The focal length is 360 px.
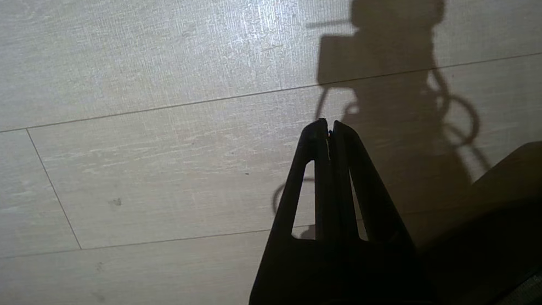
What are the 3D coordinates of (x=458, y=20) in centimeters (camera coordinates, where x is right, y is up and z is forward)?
(20.8, 14.7, 37.8)

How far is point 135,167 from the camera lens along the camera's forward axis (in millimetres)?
495

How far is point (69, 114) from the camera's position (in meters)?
0.48

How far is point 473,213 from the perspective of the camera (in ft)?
1.53

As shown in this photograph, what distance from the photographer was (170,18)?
0.41m

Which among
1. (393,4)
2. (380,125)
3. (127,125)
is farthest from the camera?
(127,125)

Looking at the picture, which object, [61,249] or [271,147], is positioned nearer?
[271,147]

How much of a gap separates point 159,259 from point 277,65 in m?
0.35

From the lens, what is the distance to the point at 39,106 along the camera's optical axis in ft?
1.57

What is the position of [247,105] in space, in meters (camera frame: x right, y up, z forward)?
(-0.027, 0.059, 0.442)

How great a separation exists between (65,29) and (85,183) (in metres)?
0.21

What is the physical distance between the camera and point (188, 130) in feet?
1.52

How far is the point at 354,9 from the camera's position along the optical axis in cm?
38.6

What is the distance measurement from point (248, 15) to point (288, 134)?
14.9 centimetres

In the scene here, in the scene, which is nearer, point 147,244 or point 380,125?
point 380,125

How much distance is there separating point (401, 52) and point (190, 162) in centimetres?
29.7

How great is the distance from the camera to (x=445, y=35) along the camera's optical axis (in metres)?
0.39

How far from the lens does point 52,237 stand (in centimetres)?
56.3

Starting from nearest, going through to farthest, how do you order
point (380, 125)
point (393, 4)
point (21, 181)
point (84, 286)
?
point (393, 4) → point (380, 125) → point (21, 181) → point (84, 286)

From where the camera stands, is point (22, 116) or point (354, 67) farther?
point (22, 116)

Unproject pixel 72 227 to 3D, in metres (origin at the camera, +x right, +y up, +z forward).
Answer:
(-0.293, -0.111, 0.551)

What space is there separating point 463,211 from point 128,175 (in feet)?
1.51

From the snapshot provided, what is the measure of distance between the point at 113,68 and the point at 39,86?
0.10 metres
